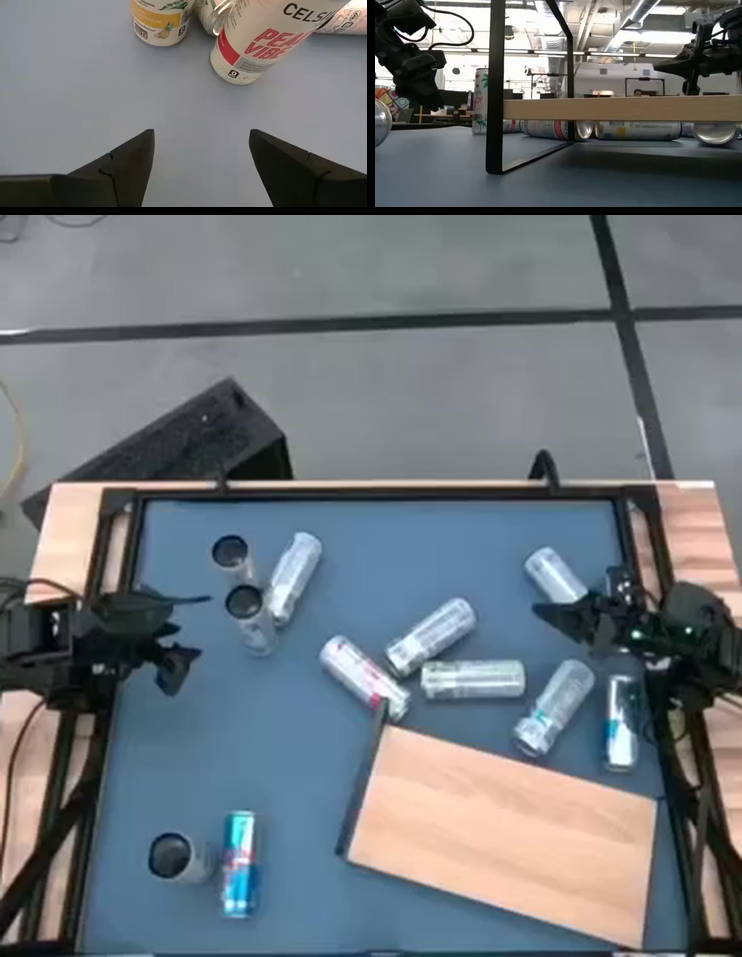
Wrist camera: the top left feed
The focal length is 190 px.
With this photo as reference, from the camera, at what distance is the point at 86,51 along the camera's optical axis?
7.14 inches

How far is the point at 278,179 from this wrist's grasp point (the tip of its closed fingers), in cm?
4.5

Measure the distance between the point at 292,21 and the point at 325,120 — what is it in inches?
5.83

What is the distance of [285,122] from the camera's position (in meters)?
0.192

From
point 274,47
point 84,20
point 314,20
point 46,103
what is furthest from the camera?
point 84,20

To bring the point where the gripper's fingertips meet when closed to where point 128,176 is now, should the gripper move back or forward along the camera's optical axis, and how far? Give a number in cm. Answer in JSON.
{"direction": "back", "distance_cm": 4.0}

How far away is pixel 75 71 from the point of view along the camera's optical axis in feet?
0.571

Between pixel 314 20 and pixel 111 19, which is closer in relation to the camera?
pixel 314 20

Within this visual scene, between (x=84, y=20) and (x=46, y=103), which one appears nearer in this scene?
(x=46, y=103)

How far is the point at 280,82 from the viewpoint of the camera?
0.205 m

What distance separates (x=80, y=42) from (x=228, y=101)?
160mm

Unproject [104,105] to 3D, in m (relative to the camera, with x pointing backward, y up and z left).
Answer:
(-0.169, -0.001, 0.074)

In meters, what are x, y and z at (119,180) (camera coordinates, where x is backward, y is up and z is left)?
(-0.063, -0.026, 0.022)

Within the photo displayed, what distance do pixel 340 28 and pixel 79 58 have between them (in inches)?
11.05

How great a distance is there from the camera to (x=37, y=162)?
0.486 ft

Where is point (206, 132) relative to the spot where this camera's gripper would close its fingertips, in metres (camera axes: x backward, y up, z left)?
(-0.066, -0.007, -0.010)

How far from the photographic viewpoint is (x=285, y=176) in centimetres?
7.4

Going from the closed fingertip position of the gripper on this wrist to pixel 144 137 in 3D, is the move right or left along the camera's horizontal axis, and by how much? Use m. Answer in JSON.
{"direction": "left", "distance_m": 0.030}

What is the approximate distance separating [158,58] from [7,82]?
135 millimetres

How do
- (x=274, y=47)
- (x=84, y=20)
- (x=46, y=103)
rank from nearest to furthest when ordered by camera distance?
(x=274, y=47)
(x=46, y=103)
(x=84, y=20)

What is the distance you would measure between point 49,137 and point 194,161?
4.93 inches

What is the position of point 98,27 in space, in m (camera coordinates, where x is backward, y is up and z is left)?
(-0.191, 0.080, 0.089)

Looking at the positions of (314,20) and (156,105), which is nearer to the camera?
(314,20)

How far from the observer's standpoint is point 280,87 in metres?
0.203

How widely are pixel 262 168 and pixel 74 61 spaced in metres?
0.183

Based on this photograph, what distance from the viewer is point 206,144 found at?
0.567 ft

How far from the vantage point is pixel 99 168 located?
0.062 metres
